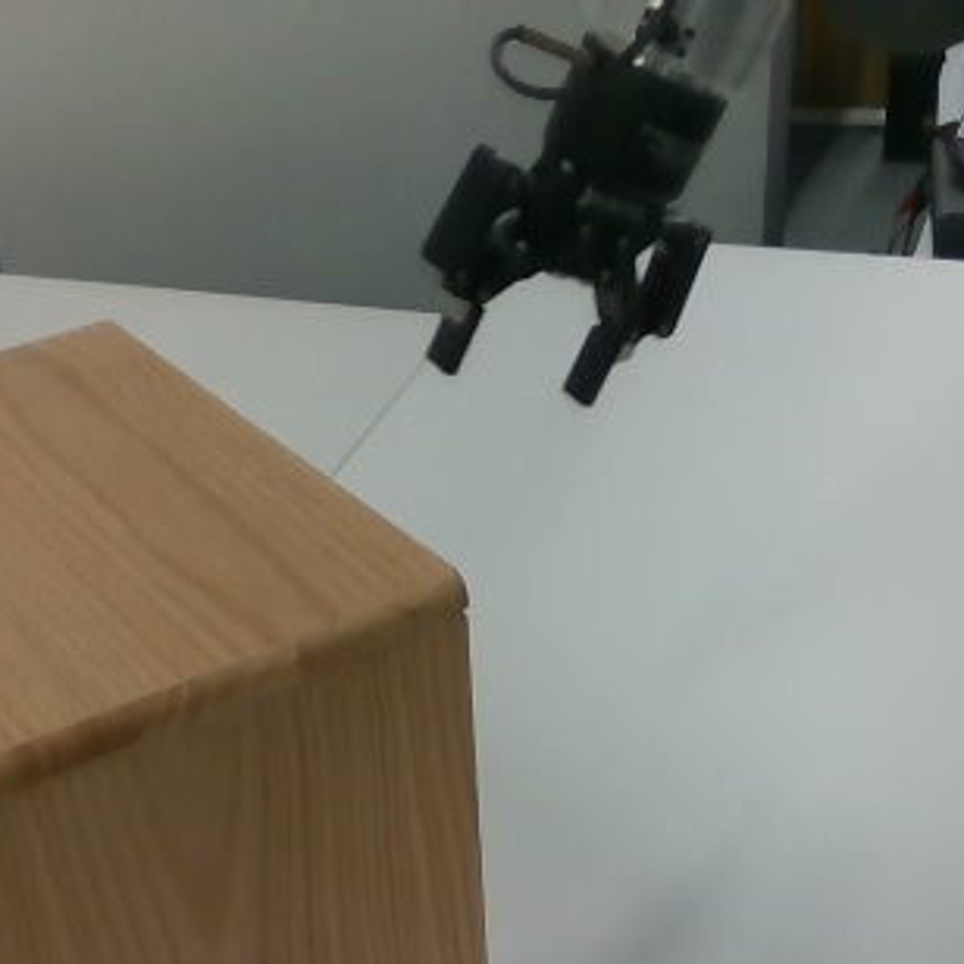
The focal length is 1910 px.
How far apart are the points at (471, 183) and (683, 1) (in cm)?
12.3
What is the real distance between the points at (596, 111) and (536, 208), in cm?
5.1
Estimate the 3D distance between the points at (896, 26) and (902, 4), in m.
0.012
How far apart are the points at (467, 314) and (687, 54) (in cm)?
15.5
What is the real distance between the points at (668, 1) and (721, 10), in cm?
2.4
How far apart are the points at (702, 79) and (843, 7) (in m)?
0.115
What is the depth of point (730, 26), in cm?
84.5
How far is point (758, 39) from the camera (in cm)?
85.7
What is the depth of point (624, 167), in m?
0.878
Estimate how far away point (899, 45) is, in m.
0.765
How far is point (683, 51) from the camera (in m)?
0.848
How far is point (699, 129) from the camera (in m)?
0.880
